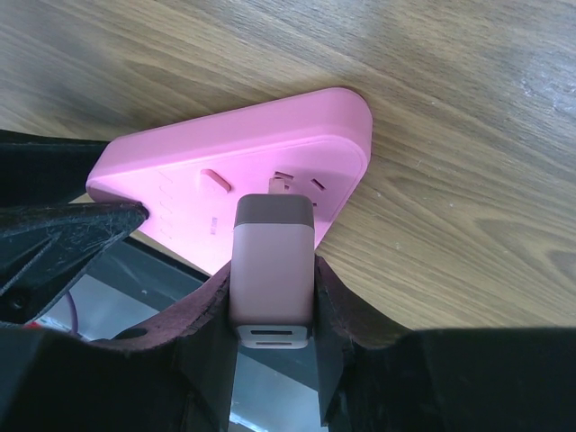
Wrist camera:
Q1. narrower than 1 cm, the plug? Return JSON.
A1. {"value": false}

Q2. how long is the plug actually, not in the image
Use cm. Return JSON.
A2. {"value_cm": 5.3}

Q3. Estimate depth: the plug. Use cm. Return JSON.
A3. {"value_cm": 11.1}

